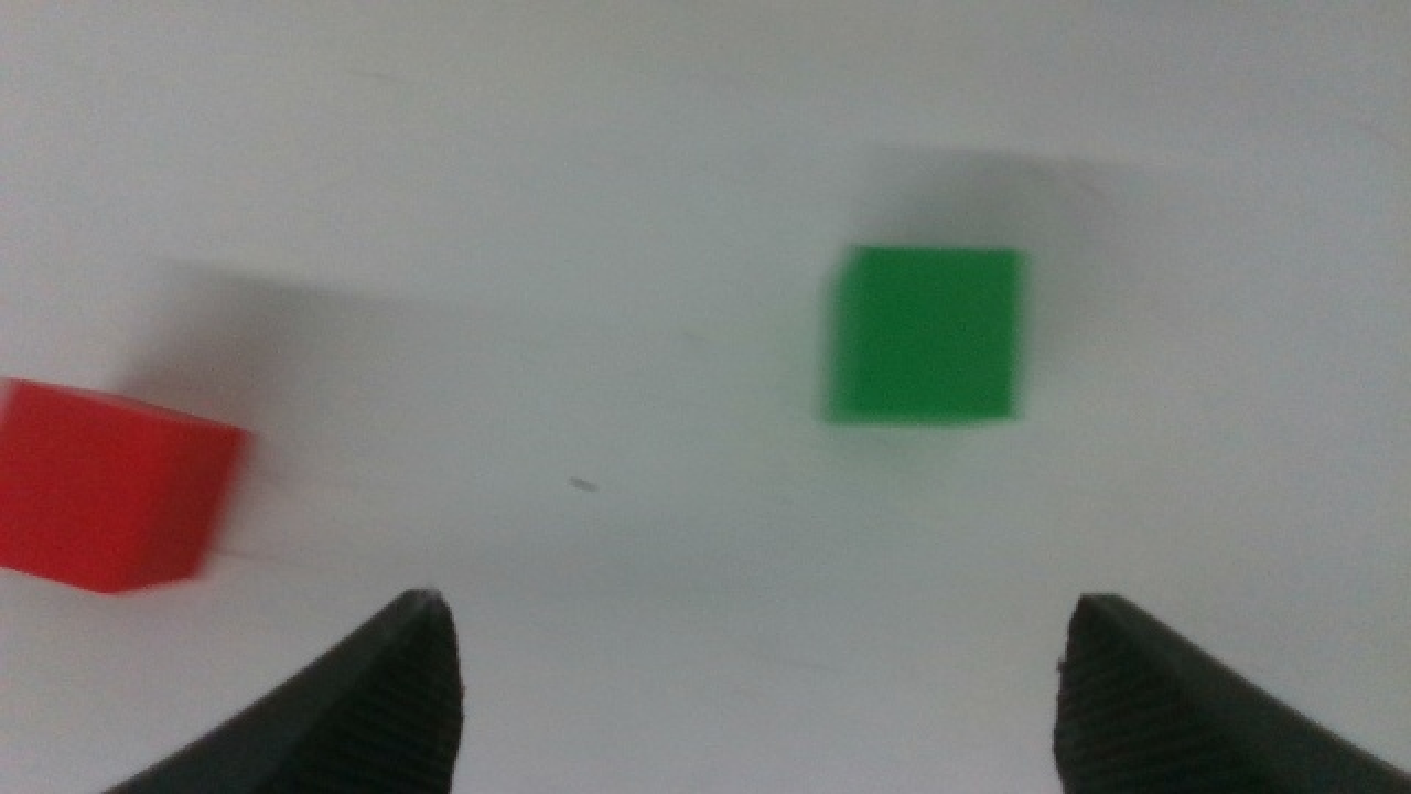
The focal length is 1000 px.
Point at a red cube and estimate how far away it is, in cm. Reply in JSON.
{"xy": [111, 486], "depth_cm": 26.9}
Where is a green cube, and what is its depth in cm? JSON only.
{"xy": [927, 331], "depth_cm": 29.4}
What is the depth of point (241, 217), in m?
0.333
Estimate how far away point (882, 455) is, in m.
0.336
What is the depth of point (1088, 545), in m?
0.336
